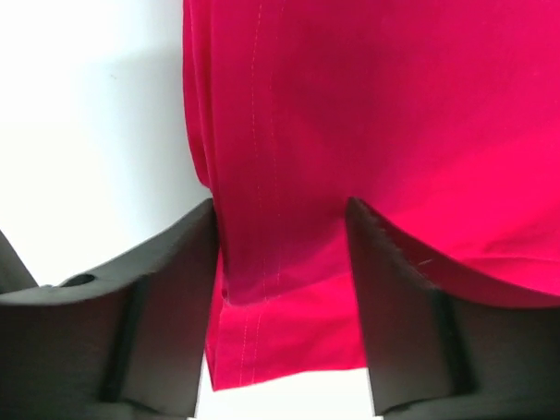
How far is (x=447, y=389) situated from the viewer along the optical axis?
62mm

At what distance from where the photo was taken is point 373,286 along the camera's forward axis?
10.2 cm

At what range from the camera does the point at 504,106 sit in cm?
13.9

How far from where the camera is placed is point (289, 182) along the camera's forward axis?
14.0cm

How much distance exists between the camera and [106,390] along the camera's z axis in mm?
64

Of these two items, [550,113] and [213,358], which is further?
[213,358]

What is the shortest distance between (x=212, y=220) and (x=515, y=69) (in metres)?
0.125

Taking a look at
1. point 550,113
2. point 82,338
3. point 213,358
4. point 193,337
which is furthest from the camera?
point 213,358

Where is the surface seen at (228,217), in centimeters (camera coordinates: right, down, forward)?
(-2.0, 0.3, 14.1)

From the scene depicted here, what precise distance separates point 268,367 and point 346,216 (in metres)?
0.104

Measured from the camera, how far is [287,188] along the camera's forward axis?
5.55 inches

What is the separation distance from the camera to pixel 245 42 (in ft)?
0.379

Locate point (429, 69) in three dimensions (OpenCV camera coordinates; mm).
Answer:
(54, -51, 129)

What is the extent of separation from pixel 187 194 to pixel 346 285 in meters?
0.086

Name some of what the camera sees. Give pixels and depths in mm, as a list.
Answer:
- red cloth (370, 100): 133 mm

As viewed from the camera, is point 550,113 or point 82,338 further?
point 550,113

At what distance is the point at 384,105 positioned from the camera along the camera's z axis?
5.29 inches

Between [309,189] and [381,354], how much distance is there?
68 mm
